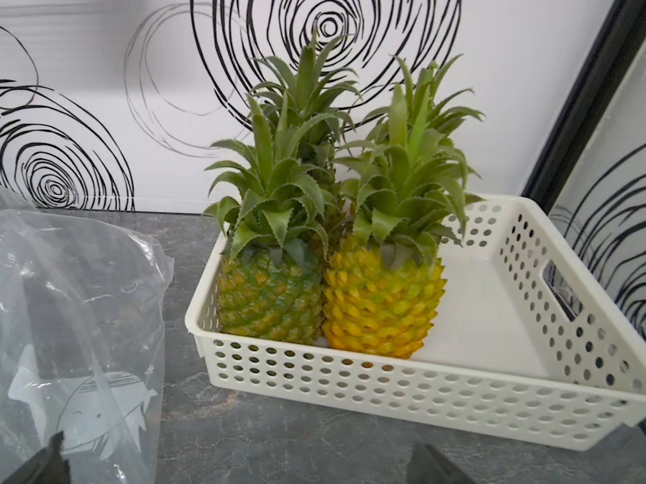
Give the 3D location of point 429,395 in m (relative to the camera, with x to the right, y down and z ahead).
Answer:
(0.077, 0.112, 0.297)

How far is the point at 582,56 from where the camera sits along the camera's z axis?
50.7cm

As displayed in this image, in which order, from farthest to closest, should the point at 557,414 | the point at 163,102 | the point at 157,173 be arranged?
the point at 157,173, the point at 163,102, the point at 557,414

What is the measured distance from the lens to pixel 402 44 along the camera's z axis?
484 millimetres

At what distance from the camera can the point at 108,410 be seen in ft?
0.930

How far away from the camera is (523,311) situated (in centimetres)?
43.4

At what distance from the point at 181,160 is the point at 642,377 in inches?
21.42

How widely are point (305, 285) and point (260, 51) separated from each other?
334 millimetres

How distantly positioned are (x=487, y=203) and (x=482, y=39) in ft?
0.595

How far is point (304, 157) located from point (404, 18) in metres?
0.256

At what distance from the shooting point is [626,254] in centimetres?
47.1

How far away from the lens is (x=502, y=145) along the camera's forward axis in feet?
1.839

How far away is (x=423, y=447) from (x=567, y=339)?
33.1 cm

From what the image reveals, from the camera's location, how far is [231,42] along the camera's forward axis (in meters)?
0.462

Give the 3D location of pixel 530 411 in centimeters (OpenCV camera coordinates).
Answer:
(14.6, 11.8, 30.0)

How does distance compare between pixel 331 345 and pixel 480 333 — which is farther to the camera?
pixel 480 333

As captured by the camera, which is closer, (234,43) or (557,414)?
(557,414)

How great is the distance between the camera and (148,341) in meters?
0.348

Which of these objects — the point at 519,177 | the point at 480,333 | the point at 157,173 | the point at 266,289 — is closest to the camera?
the point at 266,289

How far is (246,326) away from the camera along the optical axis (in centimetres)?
28.5

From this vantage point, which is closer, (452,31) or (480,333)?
(480,333)

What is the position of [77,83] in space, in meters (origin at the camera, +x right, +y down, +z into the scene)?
(-0.362, -0.220, 0.465)

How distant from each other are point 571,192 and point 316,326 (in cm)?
41.6
